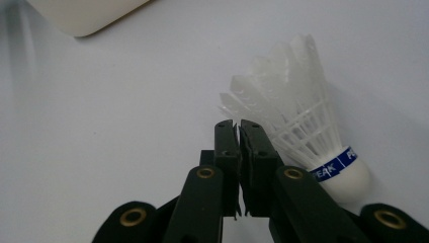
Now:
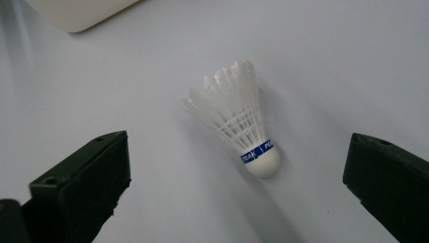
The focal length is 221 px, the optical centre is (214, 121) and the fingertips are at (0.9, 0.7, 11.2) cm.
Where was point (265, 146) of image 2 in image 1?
[348, 155]
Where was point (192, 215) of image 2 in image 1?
out of view
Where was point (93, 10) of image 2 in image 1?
[102, 9]
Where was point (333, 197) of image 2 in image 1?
out of view
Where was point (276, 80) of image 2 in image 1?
[337, 72]
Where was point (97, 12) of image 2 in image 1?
[106, 11]
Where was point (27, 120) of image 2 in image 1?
[25, 137]
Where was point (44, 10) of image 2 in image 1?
[48, 12]
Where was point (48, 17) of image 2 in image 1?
[53, 20]
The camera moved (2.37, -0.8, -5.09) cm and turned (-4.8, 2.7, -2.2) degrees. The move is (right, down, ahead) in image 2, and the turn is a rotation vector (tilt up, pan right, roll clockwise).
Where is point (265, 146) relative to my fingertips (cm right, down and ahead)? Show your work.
Match in image 1: (348, 155)
Lens distortion: small
With the camera's turn undone = (348, 155) rotated by (4.8, -2.7, 2.2) degrees = (332, 140)
Shift in x = 332 − 265 = 67 px
Pixels from centre = 332 − 214 = 118 px
Depth = (focal length × move right − pixels from centre × move ahead) / shift = (221 × 2.37 − 118 × (-5.09)) / 67 = (523.77 − (-600.62)) / 67 = 1124.39 / 67 = 16.8 cm
Right of the camera = (x − centre x) × depth / focal length = (265 − 214) × 16.8 / 221 = 3.9 cm
Down from the camera = (y − centre y) × depth / focal length = (146 − 121) × 16.8 / 221 = 1.9 cm
From the fingertips = (right, down, depth) − fingertips = (3.9, 1.9, 16.8) − (0.9, 0.7, 11.2) = (3.0, 1.2, 5.6) cm
Between the fingers? no
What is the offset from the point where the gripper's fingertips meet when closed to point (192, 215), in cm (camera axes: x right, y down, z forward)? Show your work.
Match in image 1: out of view, so can't triangulate
Estimated depth ≈ 17.1 cm
Right of the camera = (x − centre x) × depth / focal length = (192 − 214) × 17.1 / 221 = -1.7 cm
Down from the camera = (y − centre y) × depth / focal length = (215 − 121) × 17.1 / 221 = 7.3 cm
From the fingertips = (right, down, depth) − fingertips = (-1.7, 7.3, 17.1) − (0.9, 0.7, 11.2) = (-2.6, 6.6, 5.9) cm
Between the fingers? no
